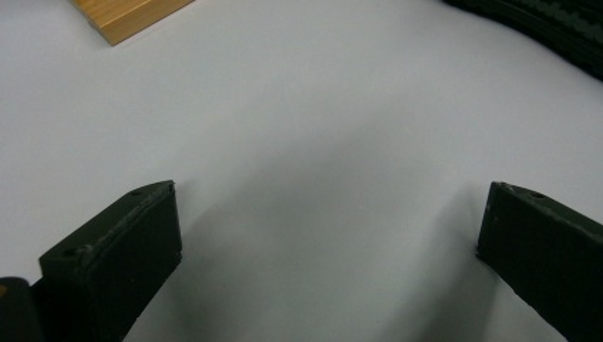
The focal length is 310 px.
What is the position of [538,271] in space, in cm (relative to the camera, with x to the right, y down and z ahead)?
(5.4, 2.3, 7.0)

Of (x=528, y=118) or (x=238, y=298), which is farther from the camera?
(x=528, y=118)

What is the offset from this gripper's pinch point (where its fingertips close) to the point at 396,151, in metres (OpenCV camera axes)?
(0.026, -0.015, 0.003)

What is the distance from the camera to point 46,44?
0.140 m

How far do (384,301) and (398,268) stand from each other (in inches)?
0.44

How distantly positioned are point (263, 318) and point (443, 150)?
0.087m

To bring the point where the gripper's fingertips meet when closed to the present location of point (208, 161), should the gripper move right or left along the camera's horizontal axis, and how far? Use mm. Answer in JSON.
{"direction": "left", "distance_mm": 44}

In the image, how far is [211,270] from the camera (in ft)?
0.292

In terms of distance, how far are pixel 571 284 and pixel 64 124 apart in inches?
6.59

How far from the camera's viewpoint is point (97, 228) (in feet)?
0.202

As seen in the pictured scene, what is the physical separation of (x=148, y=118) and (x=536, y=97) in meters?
0.158

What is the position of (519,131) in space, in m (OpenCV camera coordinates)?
(0.077, -0.014, 0.109)

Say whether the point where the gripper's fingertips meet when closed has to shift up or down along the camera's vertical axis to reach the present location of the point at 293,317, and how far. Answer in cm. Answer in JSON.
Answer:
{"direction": "down", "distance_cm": 3.7}

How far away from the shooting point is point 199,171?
114 mm

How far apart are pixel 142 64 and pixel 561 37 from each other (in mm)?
180

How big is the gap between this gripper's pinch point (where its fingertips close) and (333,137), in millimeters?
21

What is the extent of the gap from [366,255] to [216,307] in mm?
50

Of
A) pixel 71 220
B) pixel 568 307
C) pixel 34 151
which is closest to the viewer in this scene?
pixel 568 307

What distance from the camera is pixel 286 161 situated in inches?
4.53

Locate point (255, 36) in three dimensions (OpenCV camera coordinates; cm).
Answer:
(-2.1, -6.2, 14.1)

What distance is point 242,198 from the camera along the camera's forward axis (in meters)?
0.109

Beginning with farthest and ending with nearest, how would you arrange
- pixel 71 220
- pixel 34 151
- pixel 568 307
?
pixel 34 151
pixel 71 220
pixel 568 307

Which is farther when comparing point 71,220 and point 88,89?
point 88,89

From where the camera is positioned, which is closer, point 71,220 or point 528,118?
point 71,220

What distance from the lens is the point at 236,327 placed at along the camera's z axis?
93mm

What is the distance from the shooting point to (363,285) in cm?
9.7

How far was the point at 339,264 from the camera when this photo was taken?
10.0 centimetres
